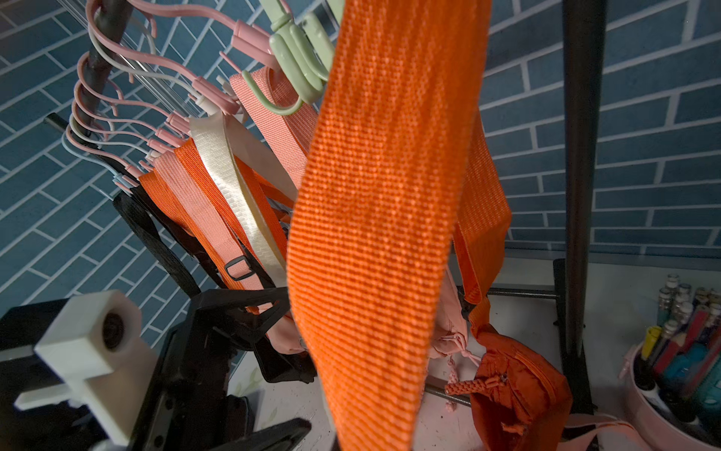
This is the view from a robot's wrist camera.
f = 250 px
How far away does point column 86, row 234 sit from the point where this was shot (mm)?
572 millimeters

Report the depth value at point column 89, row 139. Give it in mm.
356 millimeters

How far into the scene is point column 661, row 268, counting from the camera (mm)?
385 millimeters

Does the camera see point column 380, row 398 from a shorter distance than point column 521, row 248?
Yes

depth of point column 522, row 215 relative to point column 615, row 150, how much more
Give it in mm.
147 millimeters

